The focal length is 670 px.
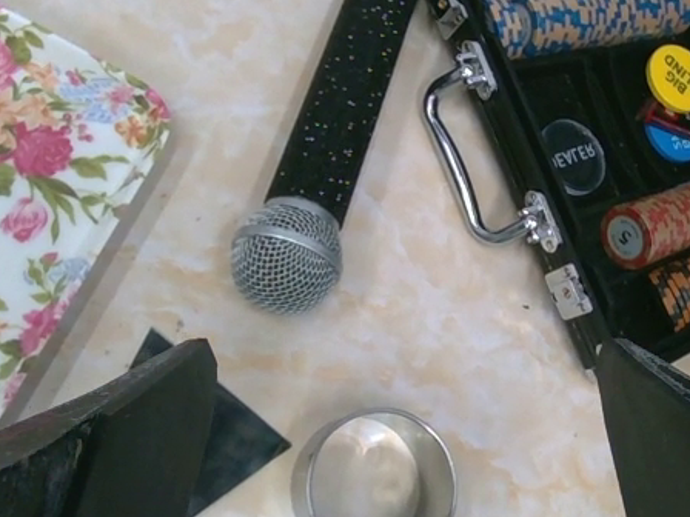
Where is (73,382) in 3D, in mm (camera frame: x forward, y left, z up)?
(297, 114, -53)

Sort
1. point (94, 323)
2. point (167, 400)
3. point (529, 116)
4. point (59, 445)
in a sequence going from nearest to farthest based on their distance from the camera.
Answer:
1. point (59, 445)
2. point (167, 400)
3. point (94, 323)
4. point (529, 116)

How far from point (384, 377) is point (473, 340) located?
2.28 inches

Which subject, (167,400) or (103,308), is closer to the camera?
(167,400)

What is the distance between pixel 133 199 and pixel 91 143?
3.1 cm

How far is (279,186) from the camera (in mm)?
322

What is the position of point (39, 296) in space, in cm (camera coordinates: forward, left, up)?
(29.9, 12.9, -1.6)

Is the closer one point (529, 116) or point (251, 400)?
point (251, 400)

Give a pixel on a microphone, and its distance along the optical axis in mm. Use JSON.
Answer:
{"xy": [333, 137], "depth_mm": 334}

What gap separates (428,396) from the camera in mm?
347

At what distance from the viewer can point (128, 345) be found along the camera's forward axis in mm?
308

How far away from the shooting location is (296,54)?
38.0 centimetres

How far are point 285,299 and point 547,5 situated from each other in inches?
9.60

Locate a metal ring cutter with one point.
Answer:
(376,486)

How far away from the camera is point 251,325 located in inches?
12.93

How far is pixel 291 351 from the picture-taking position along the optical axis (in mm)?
331

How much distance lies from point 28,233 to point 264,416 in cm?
13.1

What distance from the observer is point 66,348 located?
300mm

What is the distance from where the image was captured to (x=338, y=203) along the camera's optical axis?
32.4cm
